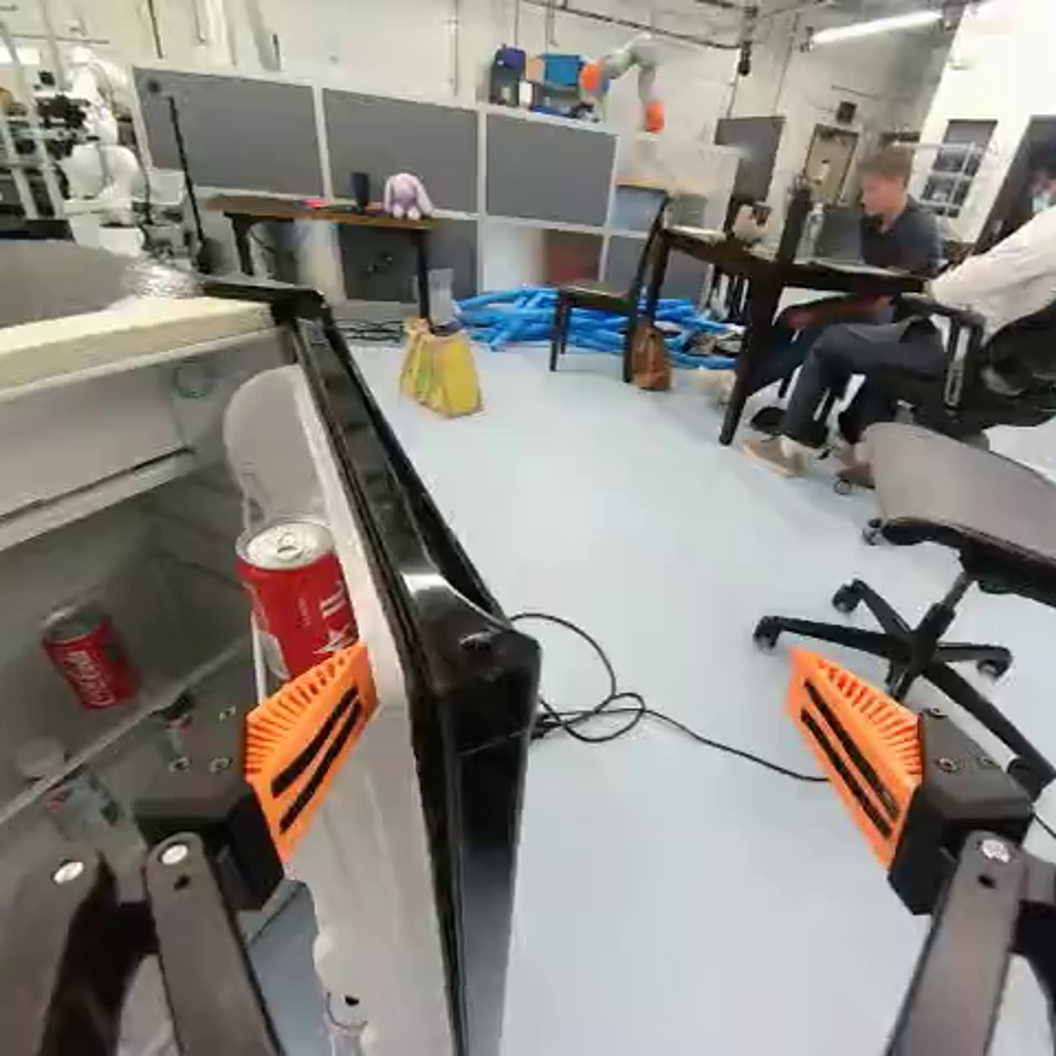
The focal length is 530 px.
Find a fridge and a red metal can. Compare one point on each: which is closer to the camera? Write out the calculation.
Fridge: pixel (84, 416), depth ≈ 42.6 cm
Red metal can: pixel (84, 650), depth ≈ 51.2 cm
Depths: 42.6 < 51.2
Answer: fridge
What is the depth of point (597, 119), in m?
3.39
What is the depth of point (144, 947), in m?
0.10
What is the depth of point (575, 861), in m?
0.89
